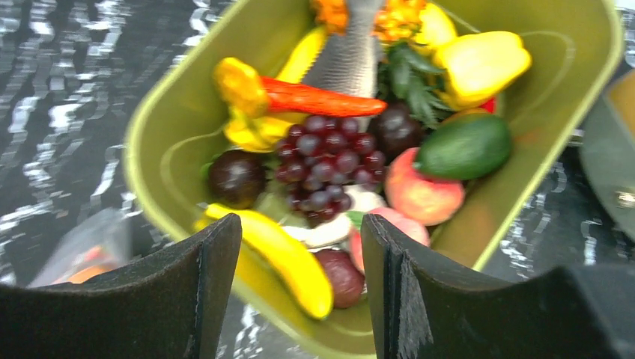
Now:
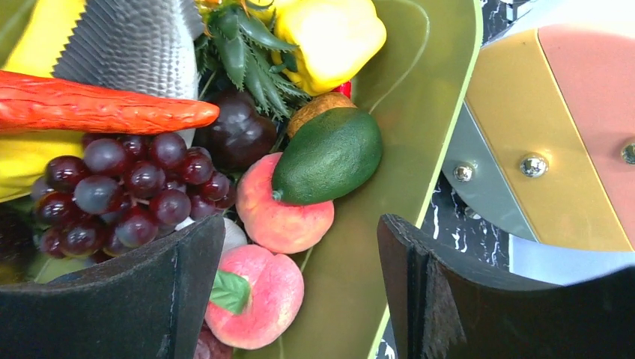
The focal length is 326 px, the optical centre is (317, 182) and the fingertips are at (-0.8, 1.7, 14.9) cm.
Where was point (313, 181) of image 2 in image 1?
[443, 157]
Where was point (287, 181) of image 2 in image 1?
[424, 156]
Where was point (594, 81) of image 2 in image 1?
out of view
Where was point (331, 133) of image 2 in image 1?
[463, 124]
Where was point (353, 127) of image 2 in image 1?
[482, 122]
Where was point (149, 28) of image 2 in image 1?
[351, 56]
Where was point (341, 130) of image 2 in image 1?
[471, 123]
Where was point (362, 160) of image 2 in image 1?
[487, 148]
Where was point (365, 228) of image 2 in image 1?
[486, 217]
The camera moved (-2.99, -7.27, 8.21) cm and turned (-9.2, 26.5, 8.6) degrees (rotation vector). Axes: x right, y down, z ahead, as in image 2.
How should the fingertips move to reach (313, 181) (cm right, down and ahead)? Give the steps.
In image 1: (443, 157)
Lens distortion: small
Corrected for the turn = (443, 157) rotated by (9.2, -26.5, -8.6) degrees = (279, 99)
Parallax in y = 99 − 181 = -82 px
Pixels from centre = 99 − 182 = -83 px
Depth = (focal length × move down − pixels from centre × move ahead) ÷ parallax = (326 × (-7.27) − (-83) × 8.21) ÷ (-82) = (-2370.02 − (-681.43)) ÷ (-82) = -1688.59 ÷ (-82) = 20.6 cm
Right of the camera = (x − centre x) × depth ÷ focal length = (313 − 317) × 20.6 ÷ 326 = -0.3 cm
Down from the camera = (y − centre y) × depth ÷ focal length = (181 − 182) × 20.6 ÷ 326 = -0.1 cm
From the fingertips = (right, down, depth) − fingertips = (-0.3, -0.1, 20.6) − (-0.8, 1.7, 14.9) = (0.5, -1.8, 5.7) cm
Is that point where the fingertips would close? no
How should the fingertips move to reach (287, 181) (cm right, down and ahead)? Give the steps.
In image 1: (424, 156)
Lens distortion: small
Corrected for the turn = (424, 156) rotated by (9.2, -26.5, -8.6) degrees = (261, 99)
Parallax in y = 99 − 181 = -82 px
Pixels from centre = 99 − 182 = -83 px
Depth = (focal length × move down − pixels from centre × move ahead) ÷ parallax = (326 × (-7.27) − (-83) × 8.21) ÷ (-82) = (-2370.02 − (-681.43)) ÷ (-82) = -1688.59 ÷ (-82) = 20.6 cm
Right of the camera = (x − centre x) × depth ÷ focal length = (287 − 317) × 20.6 ÷ 326 = -1.9 cm
Down from the camera = (y − centre y) × depth ÷ focal length = (181 − 182) × 20.6 ÷ 326 = -0.1 cm
From the fingertips = (right, down, depth) − fingertips = (-1.9, -0.1, 20.6) − (-0.8, 1.7, 14.9) = (-1.1, -1.8, 5.7) cm
Is that point where the fingertips would close? no
